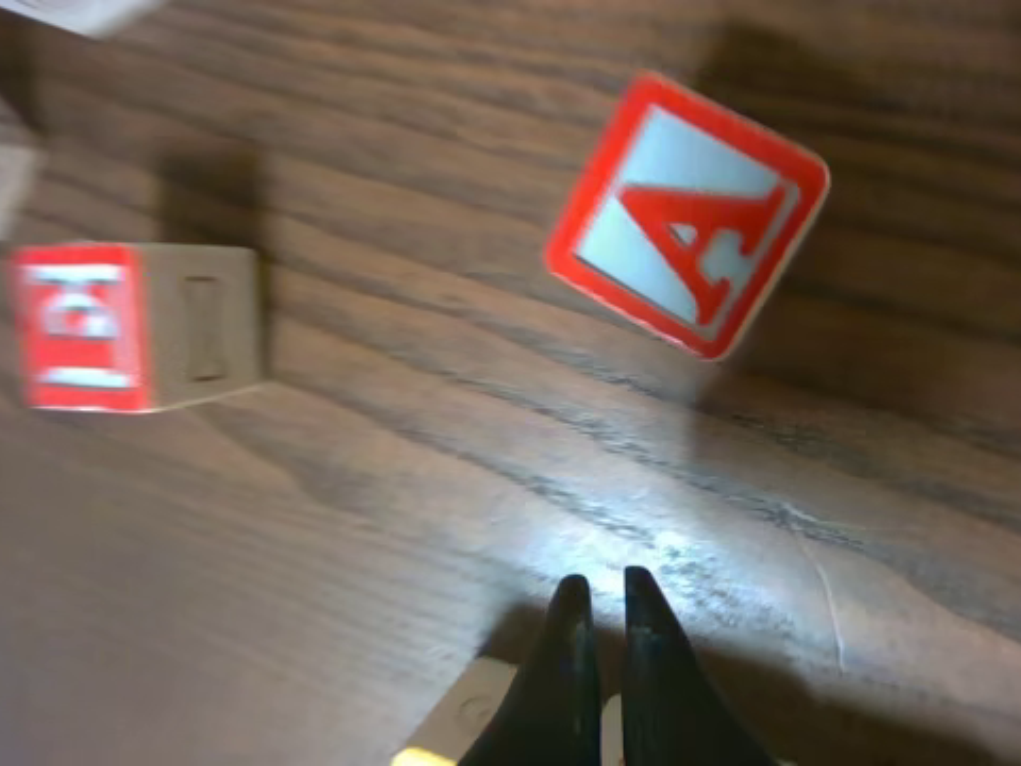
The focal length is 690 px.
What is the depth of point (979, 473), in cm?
11.2
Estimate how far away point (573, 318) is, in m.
0.13
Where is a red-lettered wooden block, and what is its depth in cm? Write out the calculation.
Position in the image: (700, 192)
Edge pixels: (632, 320), (740, 117)
Size in the image = √((740 − 632)² + (320 − 117)²) = 230 px
True size ≈ 2.9 cm
Distance from the camera = focal length × true size ÷ size in the image = 690 × 2.9 ÷ 230 = 8.7 cm
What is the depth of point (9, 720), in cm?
19.2
